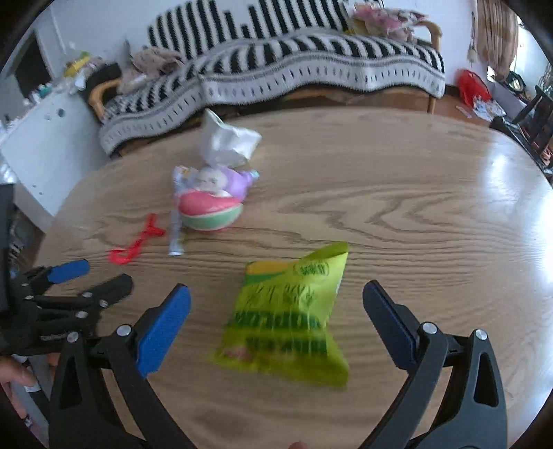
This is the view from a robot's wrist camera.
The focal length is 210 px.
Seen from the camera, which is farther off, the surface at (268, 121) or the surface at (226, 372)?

The surface at (268, 121)

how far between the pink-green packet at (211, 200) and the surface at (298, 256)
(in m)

0.081 meters

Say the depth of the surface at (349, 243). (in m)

0.161 meters

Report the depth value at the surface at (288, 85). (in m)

0.649 meters

